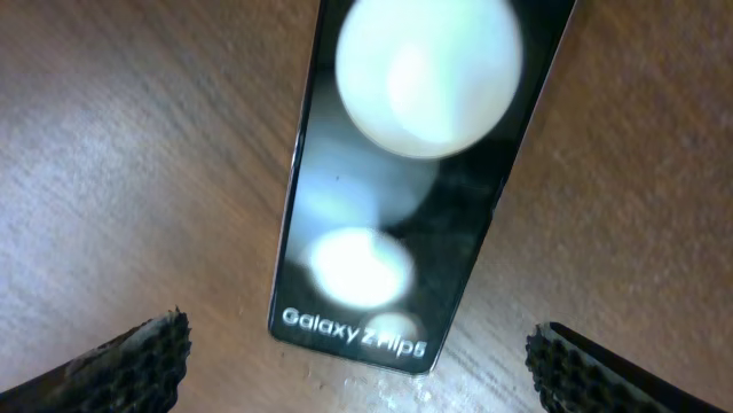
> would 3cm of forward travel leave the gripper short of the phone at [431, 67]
Yep
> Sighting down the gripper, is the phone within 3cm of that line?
Nope
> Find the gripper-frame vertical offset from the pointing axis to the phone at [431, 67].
6.0cm up
